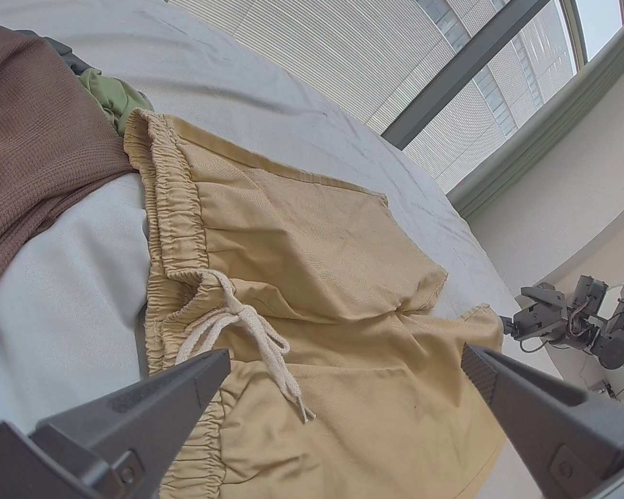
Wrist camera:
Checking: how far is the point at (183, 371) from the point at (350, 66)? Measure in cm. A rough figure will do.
about 132cm
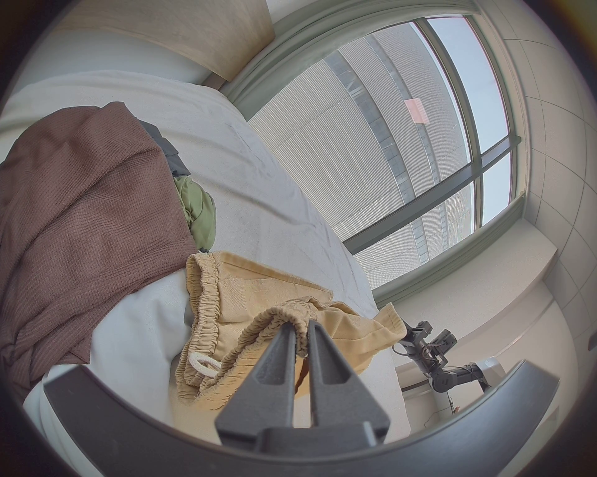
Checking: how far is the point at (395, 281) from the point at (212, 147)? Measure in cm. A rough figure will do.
about 187cm
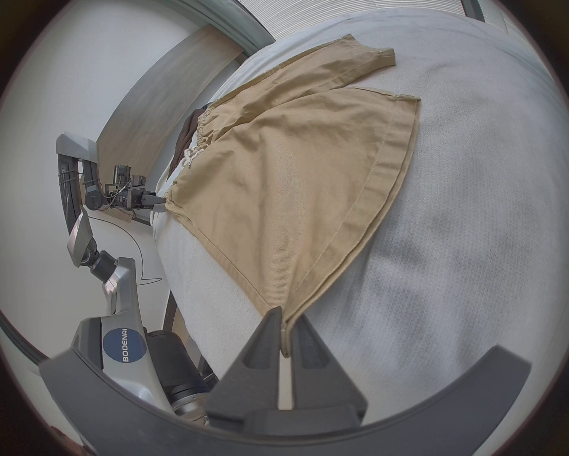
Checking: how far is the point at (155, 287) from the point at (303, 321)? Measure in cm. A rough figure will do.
about 139cm
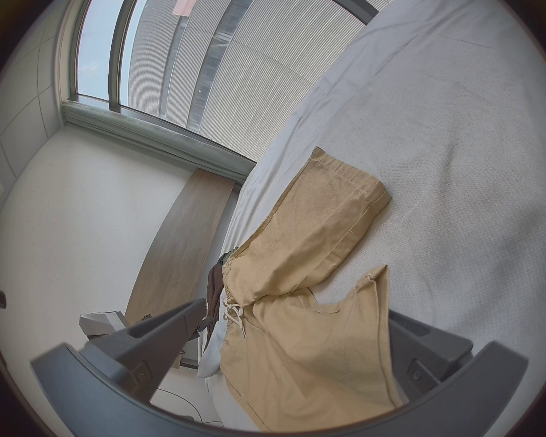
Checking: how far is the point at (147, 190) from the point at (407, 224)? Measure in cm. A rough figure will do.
about 152cm
